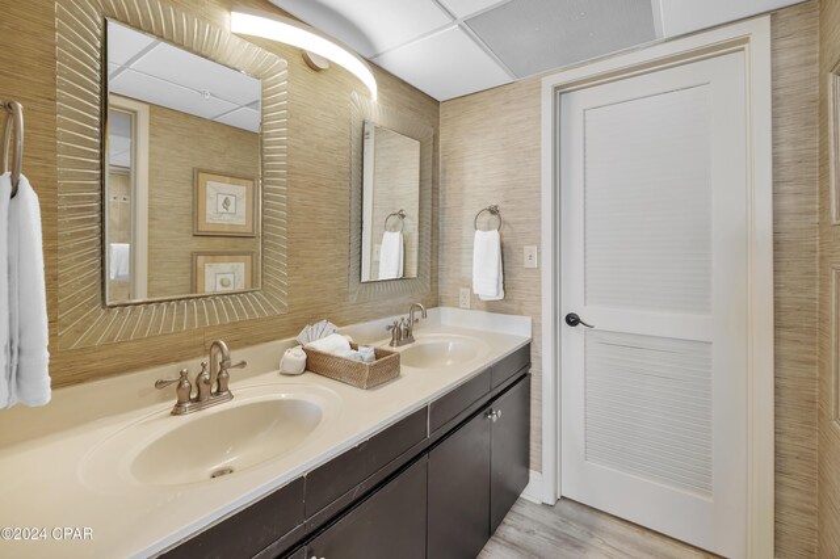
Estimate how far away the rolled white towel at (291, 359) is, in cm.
127.4
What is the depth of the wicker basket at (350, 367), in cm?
122.5
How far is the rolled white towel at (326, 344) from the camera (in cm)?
133.8
